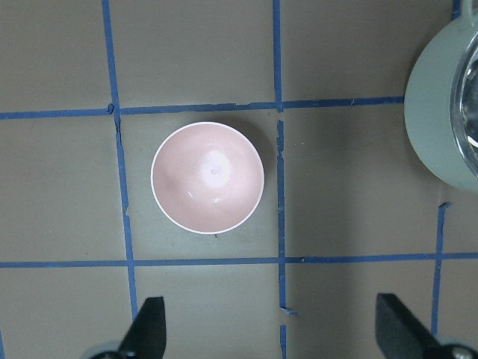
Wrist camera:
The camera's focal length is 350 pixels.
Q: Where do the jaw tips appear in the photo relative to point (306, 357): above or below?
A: The jaw tips appear above point (306, 357) in the photo.
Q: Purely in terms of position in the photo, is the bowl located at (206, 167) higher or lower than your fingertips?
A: In the photo, the bowl located at (206, 167) appears higher than the fingertips.
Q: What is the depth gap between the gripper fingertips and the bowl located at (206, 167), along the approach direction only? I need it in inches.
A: Estimated 14.1 inches.
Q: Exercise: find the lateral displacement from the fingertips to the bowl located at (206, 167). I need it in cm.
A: 6.6 centimetres to the left, approximately.
